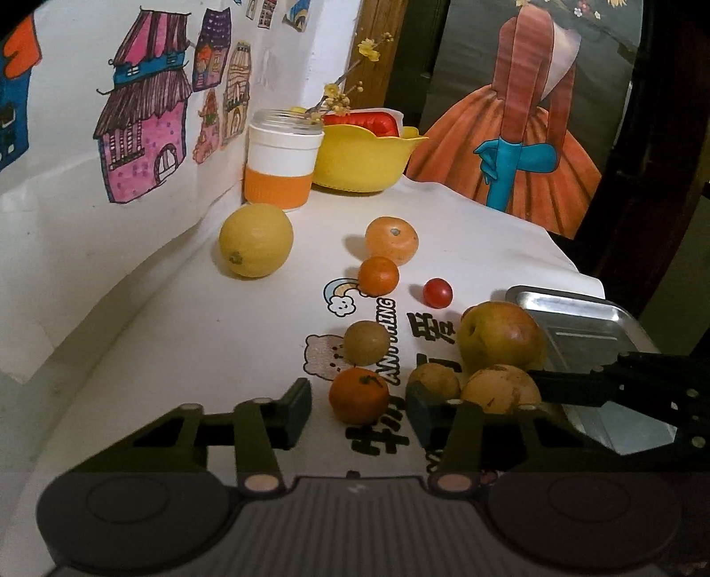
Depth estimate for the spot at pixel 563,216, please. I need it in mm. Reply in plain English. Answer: The spot at pixel 563,216 appears at a camera distance of 841 mm.
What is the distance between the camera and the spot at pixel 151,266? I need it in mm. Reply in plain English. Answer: Measured from the camera, the spot at pixel 151,266 is 196 mm away.
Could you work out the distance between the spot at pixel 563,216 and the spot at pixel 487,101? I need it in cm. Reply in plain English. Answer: The direct distance between the spot at pixel 563,216 and the spot at pixel 487,101 works out to 42.6 cm.
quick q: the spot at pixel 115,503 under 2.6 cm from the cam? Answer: no
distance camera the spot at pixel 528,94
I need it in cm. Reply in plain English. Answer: In this image, the depth of the spot at pixel 528,94 is roughly 63.4 cm.
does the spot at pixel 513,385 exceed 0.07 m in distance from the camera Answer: yes
